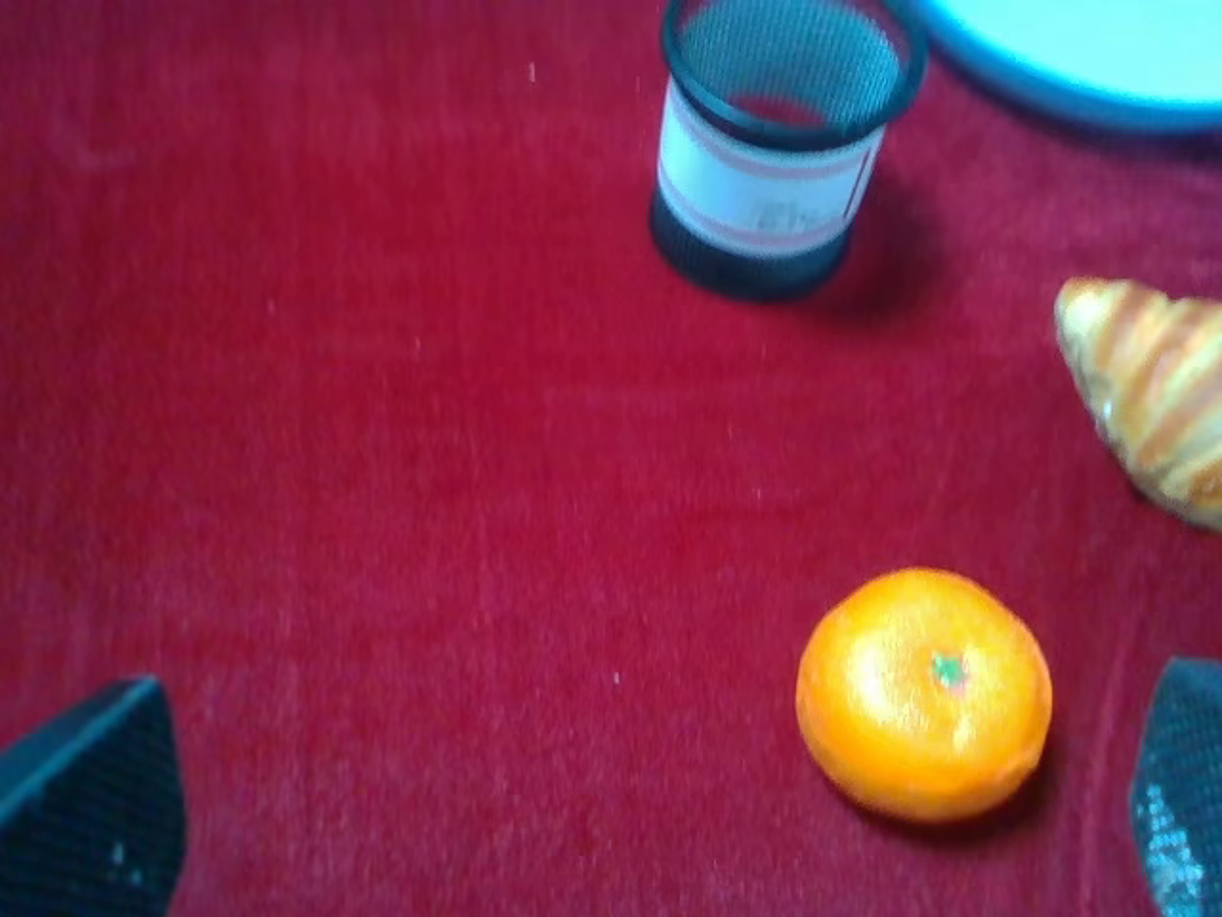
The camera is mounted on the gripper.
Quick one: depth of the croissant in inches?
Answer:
Around 16.0 in
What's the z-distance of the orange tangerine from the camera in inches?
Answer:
Around 12.8 in
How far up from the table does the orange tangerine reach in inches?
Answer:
Around 2.1 in
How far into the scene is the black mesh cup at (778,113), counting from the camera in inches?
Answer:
Around 17.3 in
